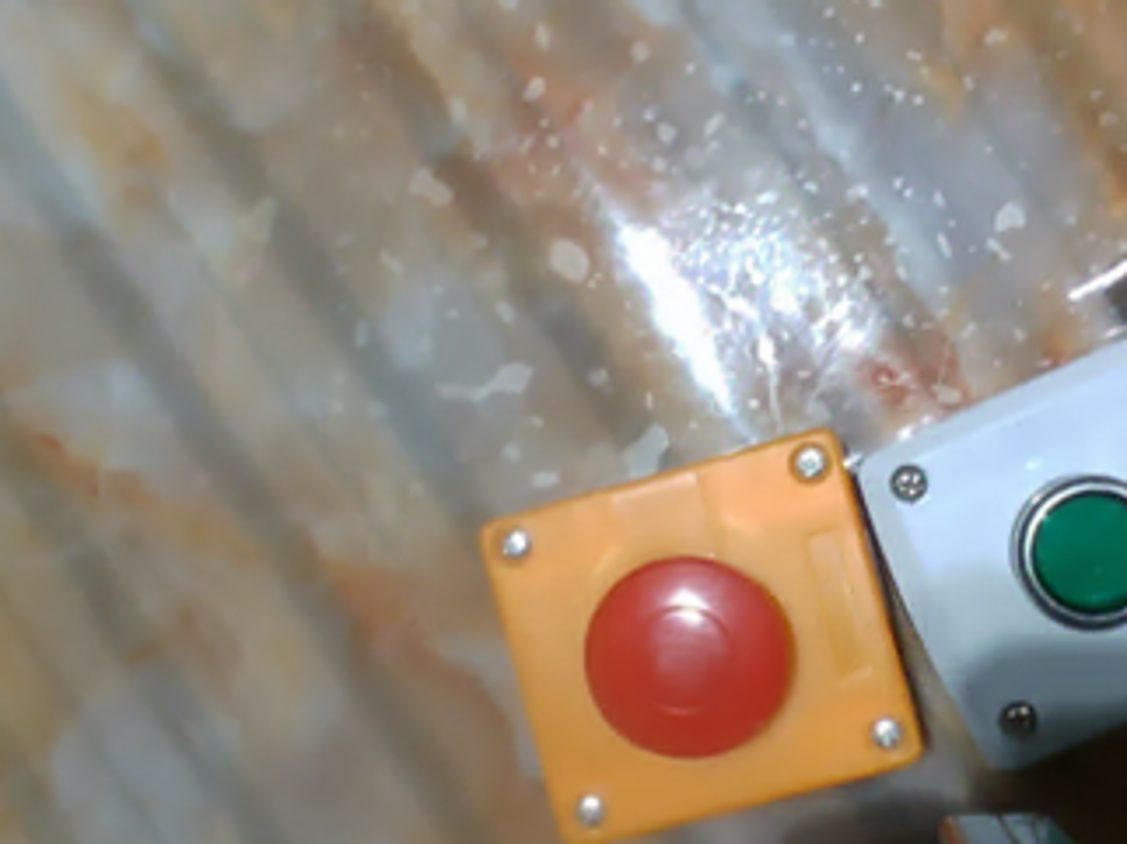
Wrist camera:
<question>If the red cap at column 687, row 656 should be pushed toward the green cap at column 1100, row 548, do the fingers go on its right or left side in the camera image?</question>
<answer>Left</answer>
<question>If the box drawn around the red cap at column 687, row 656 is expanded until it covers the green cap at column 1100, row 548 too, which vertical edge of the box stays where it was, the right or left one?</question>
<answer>Left</answer>
